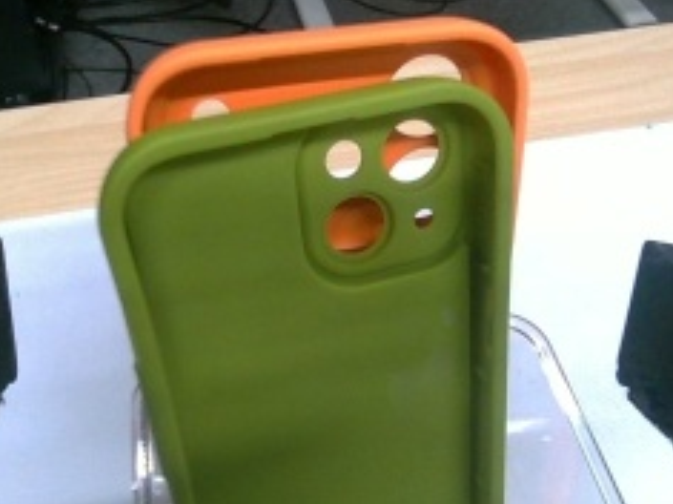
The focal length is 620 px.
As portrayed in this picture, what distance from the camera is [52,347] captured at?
0.759 ft

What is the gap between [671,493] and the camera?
0.710 feet

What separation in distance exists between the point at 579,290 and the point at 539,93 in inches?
5.70

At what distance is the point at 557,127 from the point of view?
1.127 ft

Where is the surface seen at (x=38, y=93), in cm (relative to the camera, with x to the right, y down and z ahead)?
(-60.6, -32.3, 118.8)

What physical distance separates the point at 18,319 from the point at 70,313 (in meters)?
0.021

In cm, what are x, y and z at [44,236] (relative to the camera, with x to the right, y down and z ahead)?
(-12.8, -0.7, 25.9)

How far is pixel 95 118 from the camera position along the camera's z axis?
0.320 m

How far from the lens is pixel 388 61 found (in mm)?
92

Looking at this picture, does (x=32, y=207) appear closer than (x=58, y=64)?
Yes

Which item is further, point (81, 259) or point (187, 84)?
point (81, 259)

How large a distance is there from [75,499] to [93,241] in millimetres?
106

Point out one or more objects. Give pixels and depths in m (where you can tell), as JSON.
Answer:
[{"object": "orange phone case", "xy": [313, 61], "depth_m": 0.088}, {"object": "clear plastic rack", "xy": [554, 448]}, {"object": "green phone case", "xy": [313, 350]}]

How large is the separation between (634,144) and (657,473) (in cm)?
15.6

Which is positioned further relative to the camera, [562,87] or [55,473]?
[562,87]

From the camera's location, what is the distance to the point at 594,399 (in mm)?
233

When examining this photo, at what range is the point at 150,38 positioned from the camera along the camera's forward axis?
53.88 inches

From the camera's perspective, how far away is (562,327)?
0.248 m
